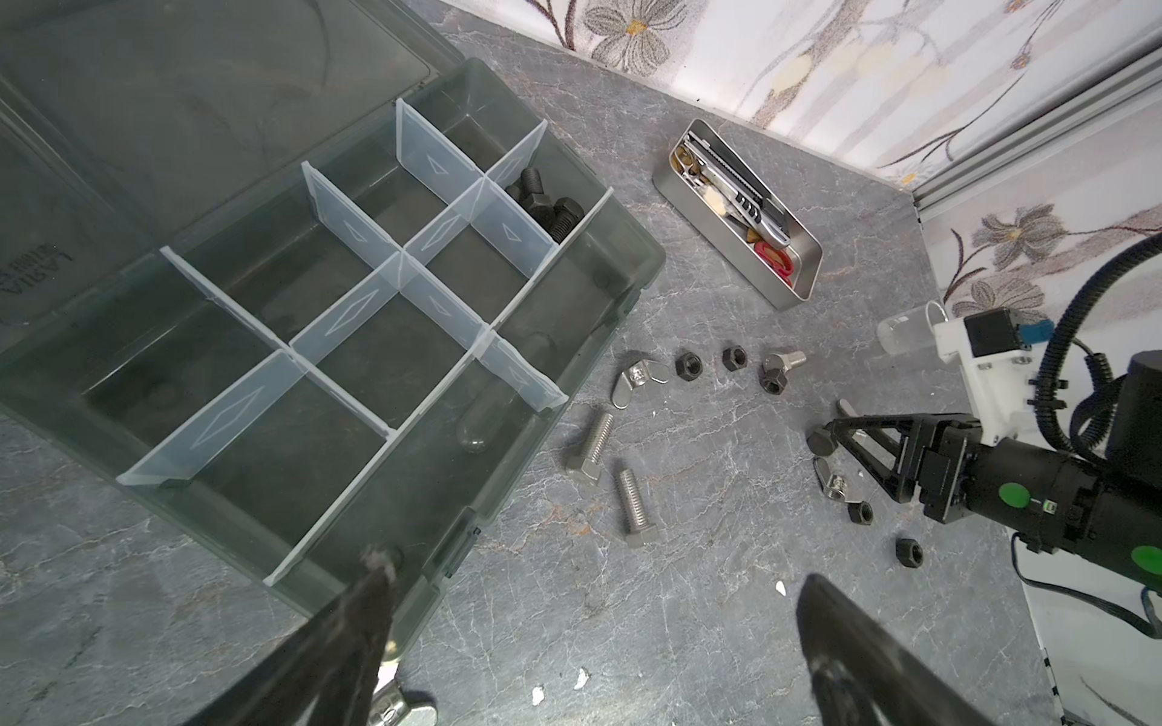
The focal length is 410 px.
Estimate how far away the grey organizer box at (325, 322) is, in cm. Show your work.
Real span ≈ 30.6 cm
Edges: (185, 529), (493, 74)
Span in pixels = √((493 − 185)² + (529 − 74)²) = 549 px
Distance = focal length × real span ÷ span in pixels = 410 × 30.6 ÷ 549 = 22.9 cm
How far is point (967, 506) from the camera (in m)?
0.298
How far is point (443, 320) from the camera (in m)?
0.265
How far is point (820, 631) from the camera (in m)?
0.083
